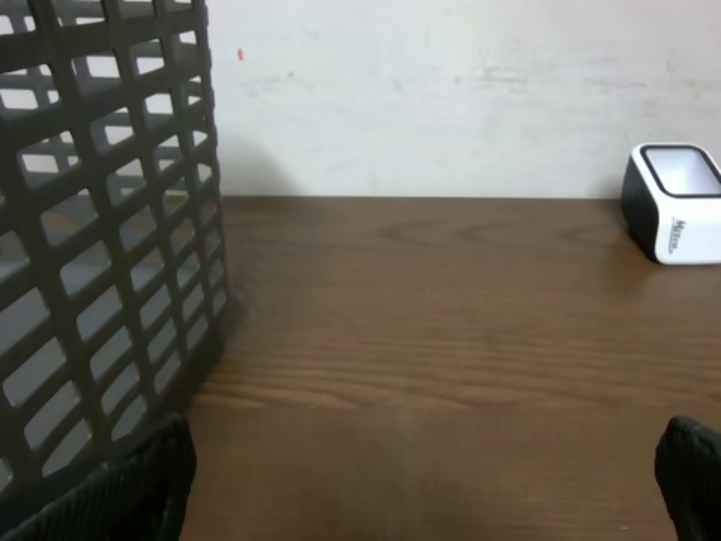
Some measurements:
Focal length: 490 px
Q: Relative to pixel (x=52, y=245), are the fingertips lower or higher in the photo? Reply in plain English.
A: The fingertips are lower in the photo.
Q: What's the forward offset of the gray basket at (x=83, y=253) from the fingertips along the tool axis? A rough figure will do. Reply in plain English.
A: Only counting the approach direction, the gray basket is forward of the fingertip plane by 4 in.
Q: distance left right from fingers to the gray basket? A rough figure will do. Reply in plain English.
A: Centering the tool tip on the gray basket calls for a sideways translation of 5 in to the left.
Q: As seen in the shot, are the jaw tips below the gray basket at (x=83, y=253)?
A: Yes.
